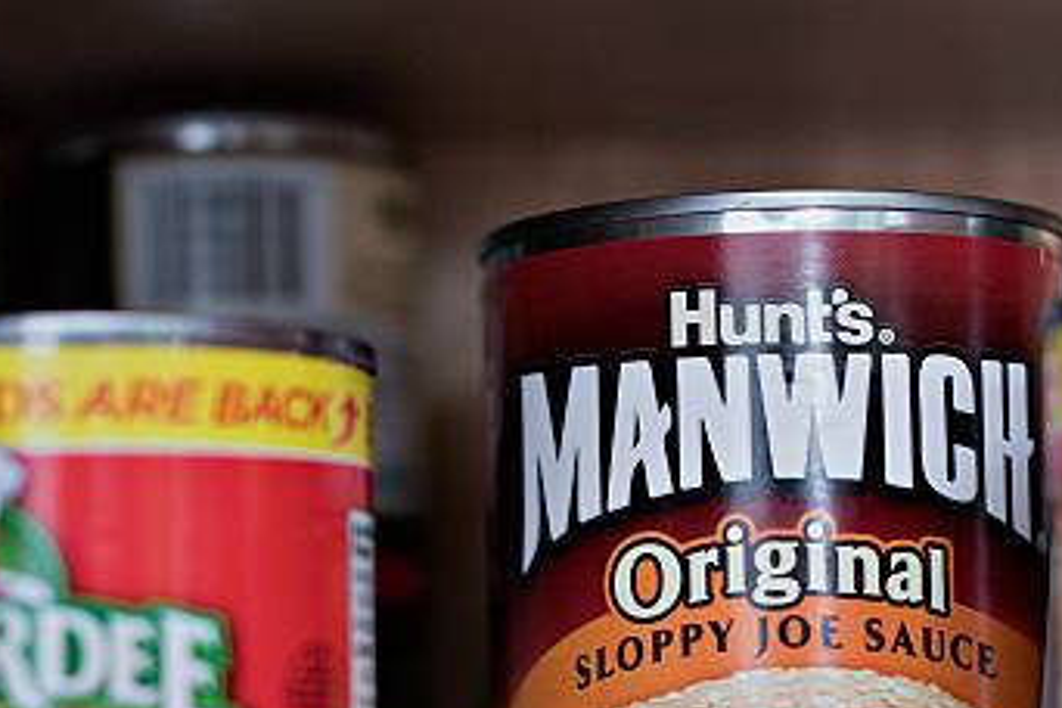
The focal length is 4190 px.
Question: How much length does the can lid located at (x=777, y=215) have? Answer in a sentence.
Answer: End to end, the can lid located at (x=777, y=215) spans about 3.1 in.

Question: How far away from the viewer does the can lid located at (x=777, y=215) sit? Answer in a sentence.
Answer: The can lid located at (x=777, y=215) sits 23.0 in from the camera.

